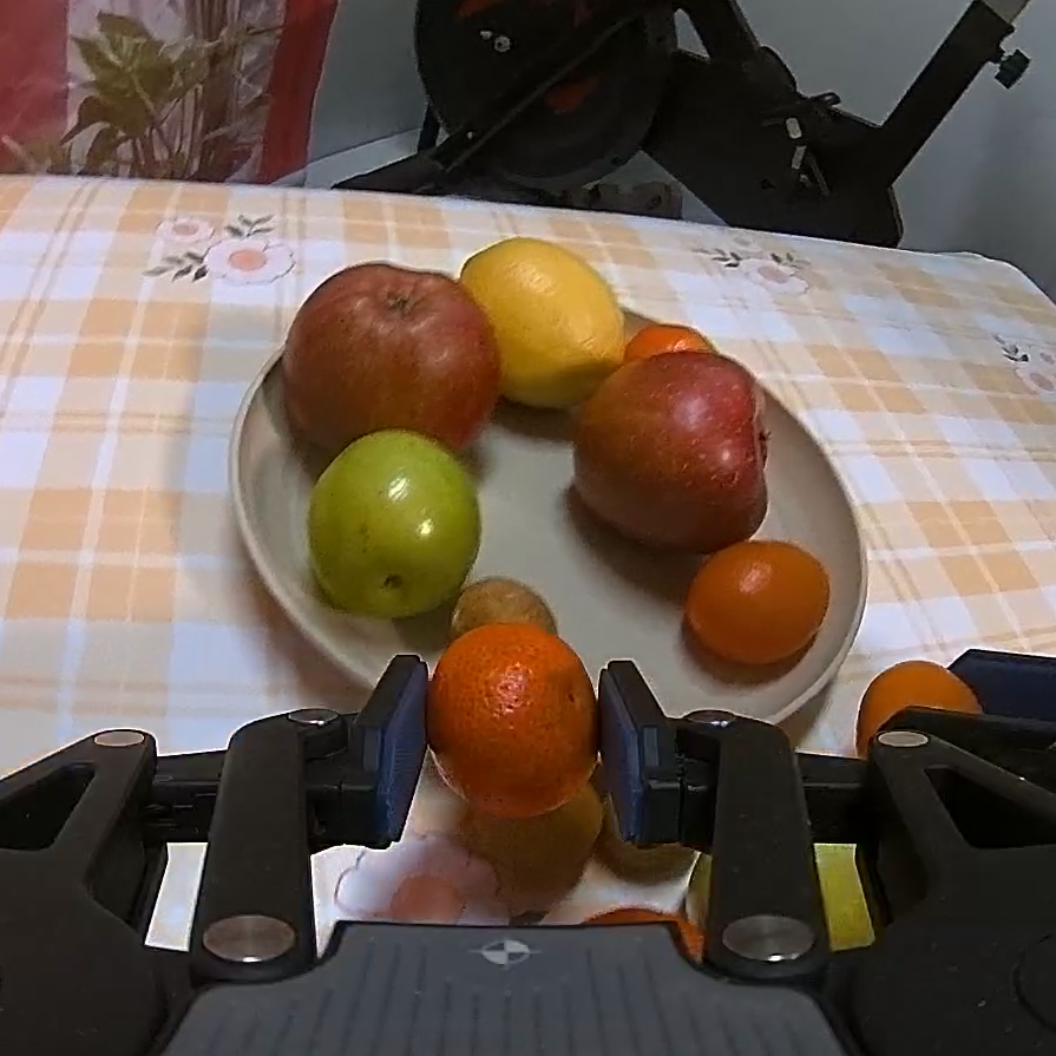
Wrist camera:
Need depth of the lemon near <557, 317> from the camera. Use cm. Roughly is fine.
It's roughly 28 centimeters from the lens.
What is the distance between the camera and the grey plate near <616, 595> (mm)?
Roughly 260 millimeters from the viewpoint.
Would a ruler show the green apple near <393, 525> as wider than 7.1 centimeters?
No.
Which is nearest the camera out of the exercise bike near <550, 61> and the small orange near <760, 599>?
The small orange is the nearer one.
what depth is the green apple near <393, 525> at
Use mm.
Roughly 212 millimeters.
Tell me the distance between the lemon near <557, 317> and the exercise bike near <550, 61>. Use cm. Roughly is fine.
It's about 112 centimeters.
